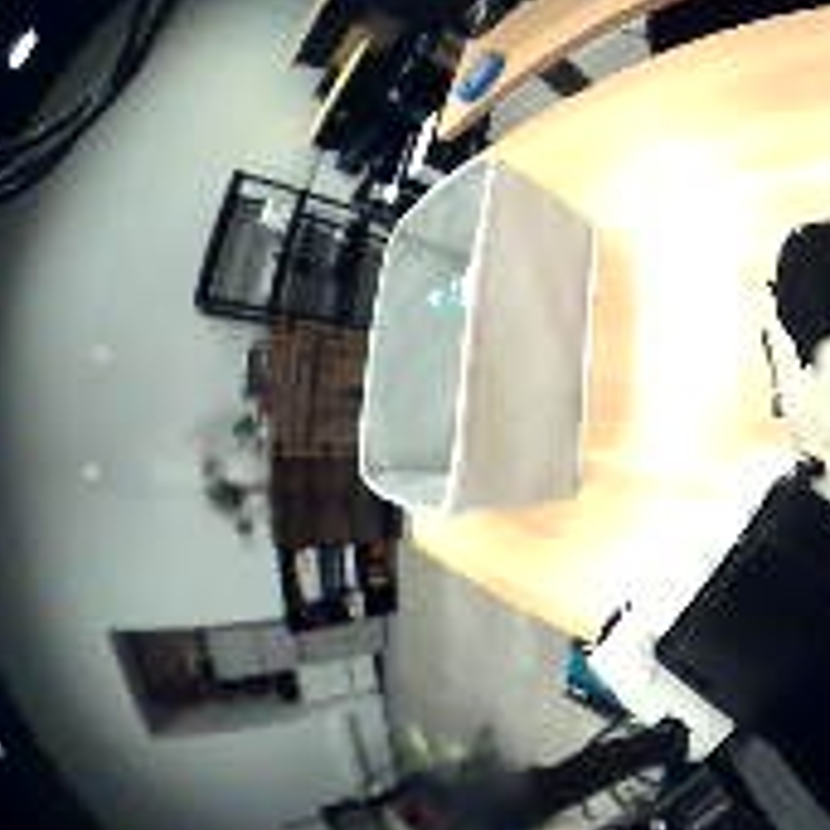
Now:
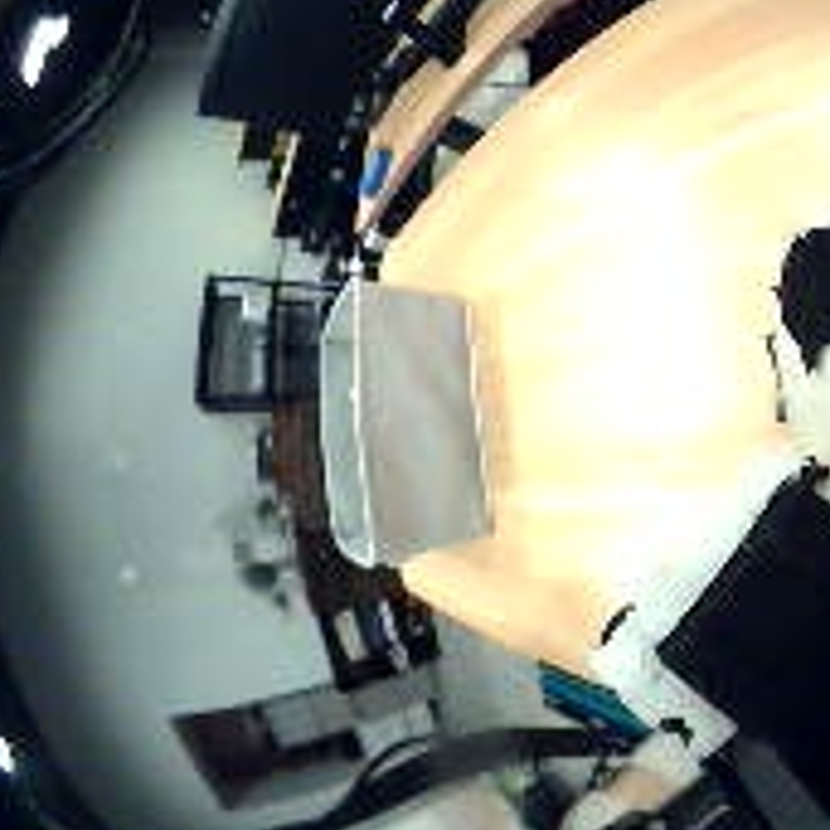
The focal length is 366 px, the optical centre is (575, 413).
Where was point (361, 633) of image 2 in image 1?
[320, 574]
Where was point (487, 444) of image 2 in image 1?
[591, 395]
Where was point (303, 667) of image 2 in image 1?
[255, 599]
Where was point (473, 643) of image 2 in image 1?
[436, 603]
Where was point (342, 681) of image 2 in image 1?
[292, 621]
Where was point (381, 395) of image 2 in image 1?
[498, 305]
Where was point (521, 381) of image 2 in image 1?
[664, 331]
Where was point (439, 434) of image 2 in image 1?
[548, 371]
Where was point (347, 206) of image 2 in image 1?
[395, 130]
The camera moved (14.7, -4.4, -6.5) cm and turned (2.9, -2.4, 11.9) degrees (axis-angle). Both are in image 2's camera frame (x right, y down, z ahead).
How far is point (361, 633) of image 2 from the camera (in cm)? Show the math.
Same point in image 1: (320, 574)
Lens distortion: too large to triangulate
Estimated depth ≈ 204.0 cm
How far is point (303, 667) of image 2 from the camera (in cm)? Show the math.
Same point in image 1: (255, 599)
Lens distortion: too large to triangulate
Estimated depth ≈ 178.9 cm
